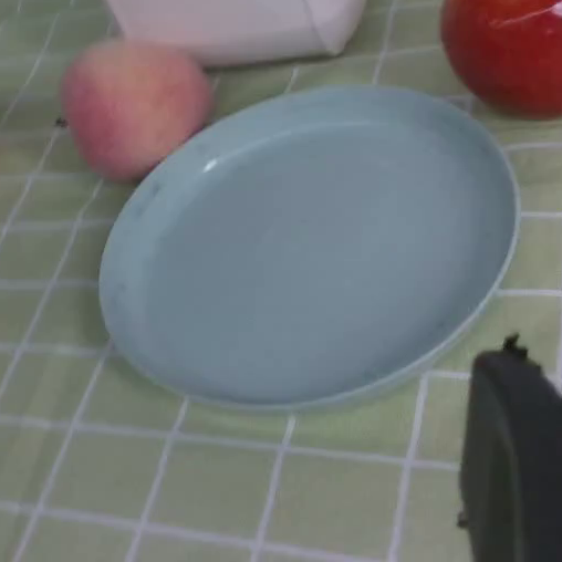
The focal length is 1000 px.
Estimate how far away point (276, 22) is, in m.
0.51
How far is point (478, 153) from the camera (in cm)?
43.4
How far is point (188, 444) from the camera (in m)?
0.41
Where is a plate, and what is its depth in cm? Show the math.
Location: (311, 242)
Endpoints: (100, 289), (518, 209)
Apparent span = √((518 − 100)² + (289 − 209)²) = 426 px
Real span ≈ 18.6 cm
Depth = focal length × real span / apparent span = 1000 × 18.6 / 426 = 43.7 cm
